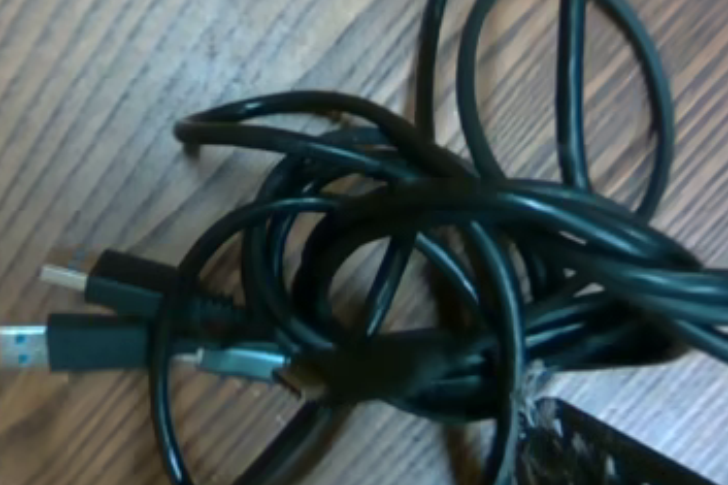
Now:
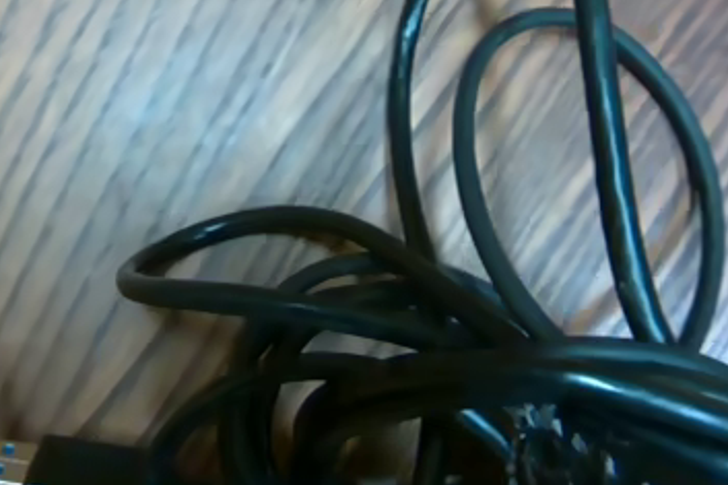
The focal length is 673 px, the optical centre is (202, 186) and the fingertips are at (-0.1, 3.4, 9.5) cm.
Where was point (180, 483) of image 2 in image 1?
[204, 293]
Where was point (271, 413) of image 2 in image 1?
[284, 240]
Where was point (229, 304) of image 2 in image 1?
[264, 141]
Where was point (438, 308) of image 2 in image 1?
[423, 166]
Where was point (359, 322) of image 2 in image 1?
[358, 162]
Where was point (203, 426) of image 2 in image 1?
[231, 239]
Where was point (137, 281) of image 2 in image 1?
[193, 126]
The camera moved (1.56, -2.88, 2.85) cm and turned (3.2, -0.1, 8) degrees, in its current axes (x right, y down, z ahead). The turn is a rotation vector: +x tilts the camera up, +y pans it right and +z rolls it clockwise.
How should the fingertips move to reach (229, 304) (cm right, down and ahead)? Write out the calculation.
Same point in image 1: (264, 141)
Lens distortion: small
With the camera's turn undone = (264, 141) rotated by (-3.2, 0.1, -8) degrees = (261, 170)
Disparity in y = 170 - 304 = -134 px
Pixels from centre = 170 - 186 = -16 px
Depth = (focal length * move down - pixels from centre * move ahead) / disparity = (673 * (-2.88) - (-16) * 2.85) / (-134) = (-1938.24 - (-45.6)) / (-134) = -1892.64 / (-134) = 14.1 cm
Right of the camera = (x - centre x) * depth / focal length = (229 - 202) * 14.1 / 673 = 0.6 cm
Down from the camera = (y - centre y) * depth / focal length = (304 - 186) * 14.1 / 673 = 2.5 cm
Offset = (right, down, depth) - fingertips = (0.6, 2.5, 14.1) - (-0.1, 3.4, 9.5) = (0.7, -0.9, 4.6) cm
Would the fingertips close on that exact spot? no
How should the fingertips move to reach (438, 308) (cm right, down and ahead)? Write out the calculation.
Same point in image 1: (423, 166)
Lens distortion: small
With the camera's turn undone = (423, 166) rotated by (-3.2, 0.1, -8) degrees = (422, 173)
Disparity in y = 173 - 308 = -135 px
Pixels from centre = 173 - 186 = -13 px
Depth = (focal length * move down - pixels from centre * move ahead) / disparity = (673 * (-2.88) - (-13) * 2.85) / (-135) = (-1938.24 - (-37.05)) / (-135) = -1901.19 / (-135) = 14.1 cm
Right of the camera = (x - centre x) * depth / focal length = (438 - 202) * 14.1 / 673 = 4.9 cm
Down from the camera = (y - centre y) * depth / focal length = (308 - 186) * 14.1 / 673 = 2.6 cm
Offset = (right, down, depth) - fingertips = (4.9, 2.6, 14.1) - (-0.1, 3.4, 9.5) = (5.0, -0.8, 4.6) cm
Would the fingertips close on that exact spot? no
